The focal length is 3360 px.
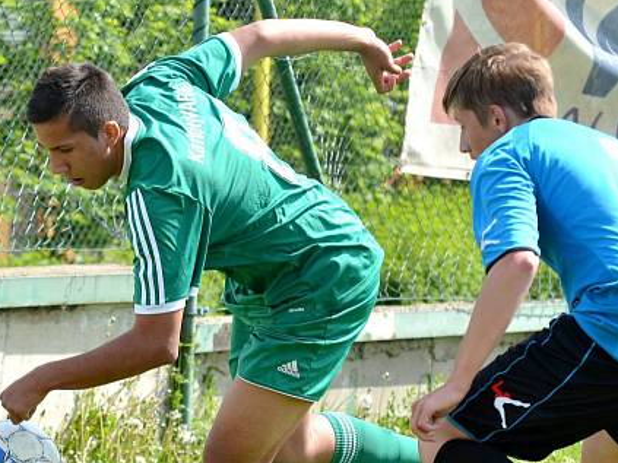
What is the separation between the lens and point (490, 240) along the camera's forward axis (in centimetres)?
814

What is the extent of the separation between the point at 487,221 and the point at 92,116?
1.61 meters

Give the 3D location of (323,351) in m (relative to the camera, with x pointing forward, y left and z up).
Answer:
(10.52, -0.05, -0.37)

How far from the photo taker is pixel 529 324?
17.9 meters

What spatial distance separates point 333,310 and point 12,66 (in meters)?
5.28

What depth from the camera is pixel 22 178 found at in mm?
15415

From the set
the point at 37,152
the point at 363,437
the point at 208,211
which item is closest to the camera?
the point at 208,211

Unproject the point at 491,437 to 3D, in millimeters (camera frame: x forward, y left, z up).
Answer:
(8604, -468, -528)

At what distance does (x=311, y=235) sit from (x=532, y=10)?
22.6 ft

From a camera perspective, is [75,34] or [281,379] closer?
[281,379]

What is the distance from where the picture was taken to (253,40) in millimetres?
11278

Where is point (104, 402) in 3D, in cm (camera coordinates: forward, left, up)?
(1529, 93, -78)

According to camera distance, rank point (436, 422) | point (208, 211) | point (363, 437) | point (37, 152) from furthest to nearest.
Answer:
point (37, 152), point (363, 437), point (208, 211), point (436, 422)

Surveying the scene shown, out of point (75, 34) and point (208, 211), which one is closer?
point (208, 211)

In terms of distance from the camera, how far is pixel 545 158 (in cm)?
853

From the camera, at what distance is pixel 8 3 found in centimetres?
1535

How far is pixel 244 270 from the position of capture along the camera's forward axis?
414 inches

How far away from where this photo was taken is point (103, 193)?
16.1 metres

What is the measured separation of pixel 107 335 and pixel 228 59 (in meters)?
4.56

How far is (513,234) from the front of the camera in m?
8.07

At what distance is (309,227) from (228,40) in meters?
0.96

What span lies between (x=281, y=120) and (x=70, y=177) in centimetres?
731

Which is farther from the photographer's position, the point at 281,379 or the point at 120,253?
the point at 120,253
